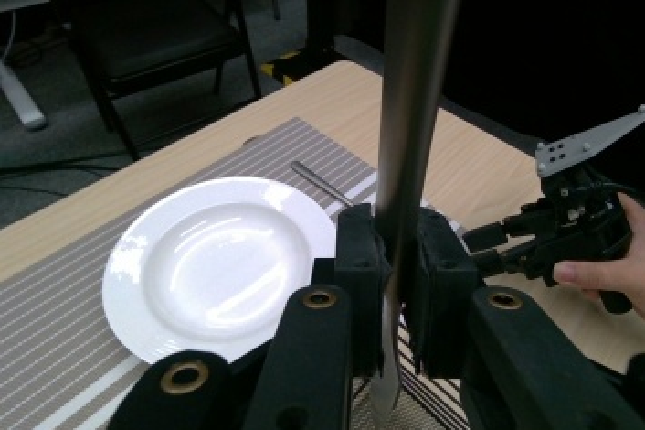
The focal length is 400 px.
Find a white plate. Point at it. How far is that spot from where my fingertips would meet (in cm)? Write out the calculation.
Where the fingertips would meet: pixel (392, 242), depth: about 11.2 cm
White plate: pixel (209, 266), depth: about 38.7 cm
Forward = object depth - fingertip depth = 38.7 - 11.2 = 27.5 cm
Right of the fingertips: about -15.3 cm
Down from the fingertips: about 4.0 cm
Distance = sqrt(forward^2 + right^2 + down^2) = sqrt(27.5^2 + (-15.3)^2 + 4.0^2) = 31.7 cm
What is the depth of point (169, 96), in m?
1.561
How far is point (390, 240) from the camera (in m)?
0.091
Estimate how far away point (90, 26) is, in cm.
106.6
